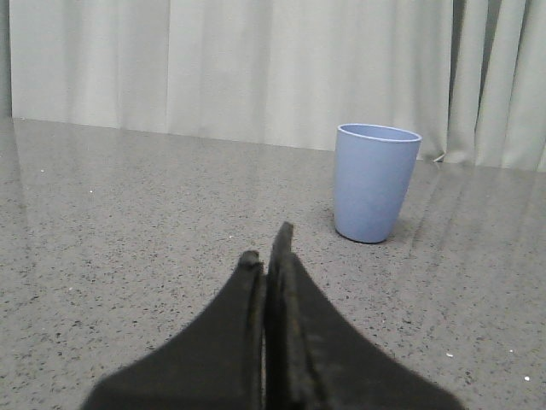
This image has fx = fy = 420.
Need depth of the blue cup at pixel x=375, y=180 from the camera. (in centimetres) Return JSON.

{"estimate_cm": 37.8}

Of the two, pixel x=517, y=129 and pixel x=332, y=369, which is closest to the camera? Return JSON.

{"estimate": "pixel x=332, y=369"}

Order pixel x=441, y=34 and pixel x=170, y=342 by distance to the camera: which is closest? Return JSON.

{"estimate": "pixel x=170, y=342"}

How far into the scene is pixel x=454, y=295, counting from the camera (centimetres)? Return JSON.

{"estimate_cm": 33.3}

